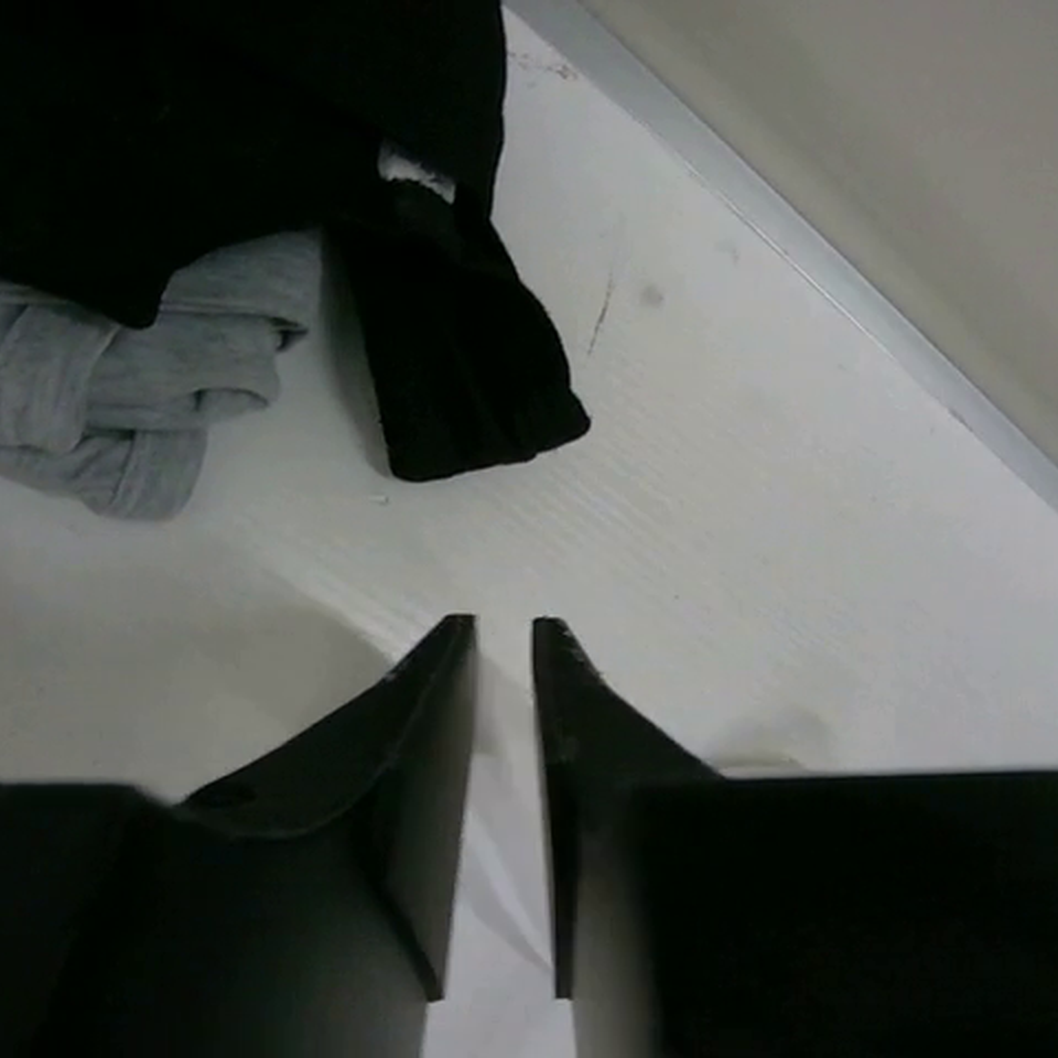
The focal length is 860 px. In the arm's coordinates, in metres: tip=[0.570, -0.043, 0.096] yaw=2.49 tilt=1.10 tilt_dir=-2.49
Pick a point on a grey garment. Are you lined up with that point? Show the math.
Grey garment: pixel (25, 384)
Spot straight below the gripper: (370, 649)
Error right in the picture ~ -0.077 m
Error up in the picture ~ 0.047 m
Picture right, in the arm's axes = (cos(yaw), sin(yaw)) = (cos(2.49), sin(2.49)) = (-0.795, 0.606)
Picture up, in the arm's axes = (-sin(yaw), cos(yaw)) = (-0.606, -0.795)
Move = error right * picture right + error up * picture up = -0.077 * (-0.795, 0.606) + 0.047 * (-0.606, -0.795) = (0.033, -0.084) m
Goal = tip + move = (0.570, -0.043) + (0.033, -0.084) = (0.603, -0.127) m
Distance to move = sqrt(0.033**2 + (-0.084)**2) = 0.090 m
Lined up (within 0.02 m)? 0.090 >= 0.02, so no
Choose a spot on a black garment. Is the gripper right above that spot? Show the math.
Black garment: pixel (69, 148)
Spot straight below the gripper: (370, 649)
Error right in the picture ~ -0.073 m
Error up in the picture ~ 0.086 m
Picture right, in the arm's axes = (cos(yaw), sin(yaw)) = (cos(2.49), sin(2.49)) = (-0.795, 0.606)
Picture up, in the arm's axes = (-sin(yaw), cos(yaw)) = (-0.606, -0.795)
Move = error right * picture right + error up * picture up = -0.073 * (-0.795, 0.606) + 0.086 * (-0.606, -0.795) = (0.006, -0.113) m
Goal = tip + move = (0.570, -0.043) + (0.006, -0.113) = (0.576, -0.156) m
Distance to move = sqrt(0.006**2 + (-0.113)**2) = 0.113 m
Lined up (within 0.02 m)? 0.113 >= 0.02, so no
